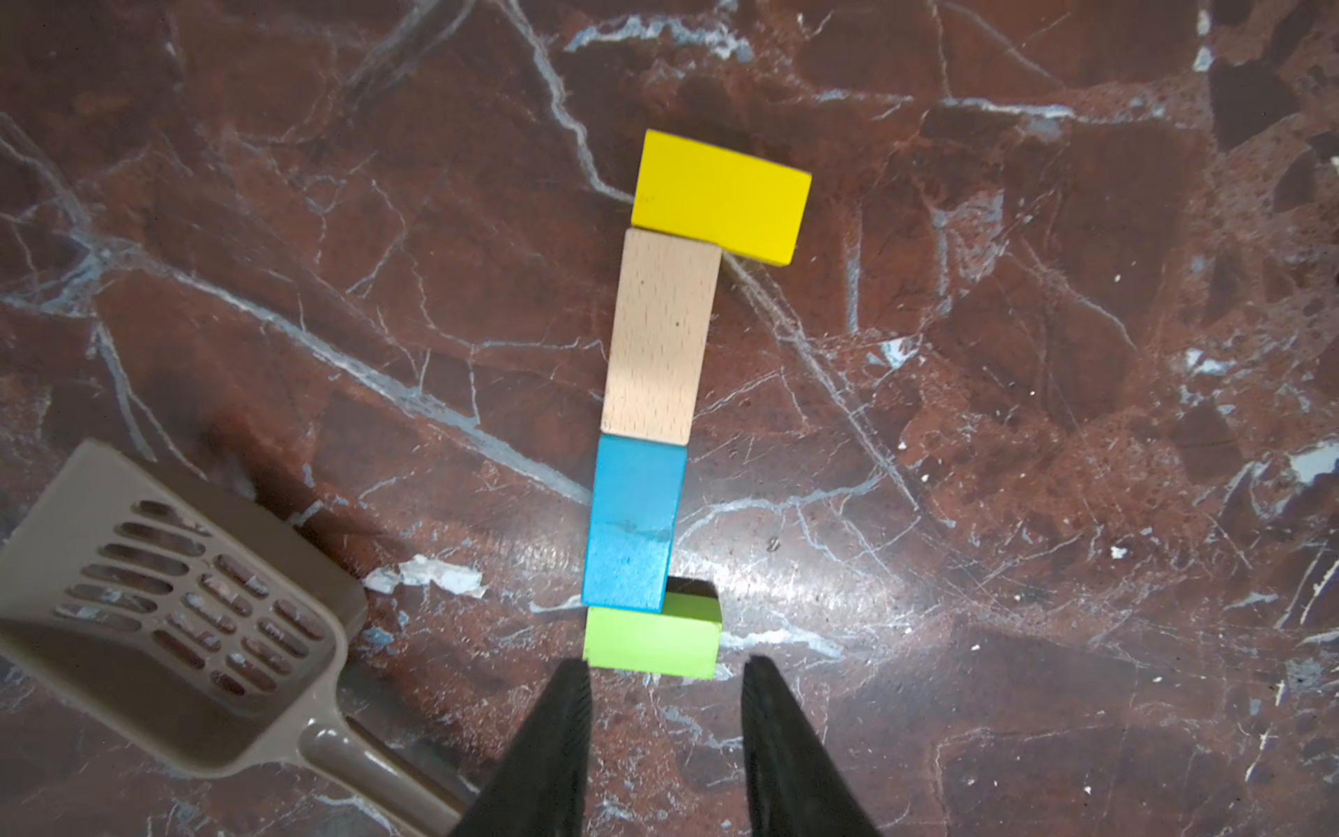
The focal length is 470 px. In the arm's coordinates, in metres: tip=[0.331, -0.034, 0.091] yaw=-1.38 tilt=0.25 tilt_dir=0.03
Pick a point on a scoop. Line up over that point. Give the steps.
Scoop: pixel (182, 616)
Where the gripper would land: (659, 527)
Offset right in the picture ≈ -0.180 m
Offset up in the picture ≈ -0.037 m
Picture right, in the arm's axes = (cos(yaw), sin(yaw)) = (cos(-1.38), sin(-1.38)) = (0.190, -0.982)
Picture up, in the arm's axes = (-sin(yaw), cos(yaw)) = (0.982, 0.190)
Move = offset right × picture right + offset up × picture up = -0.180 × (0.190, -0.982) + (-0.037) × (0.982, 0.190) = (-0.071, 0.170) m
New position = tip + move = (0.331, -0.034) + (-0.071, 0.170) = (0.260, 0.136) m
Distance to move = √((-0.071)² + 0.170²) = 0.184 m
Lined up already (within 0.02 m)? 0.184 ≥ 0.02, so no
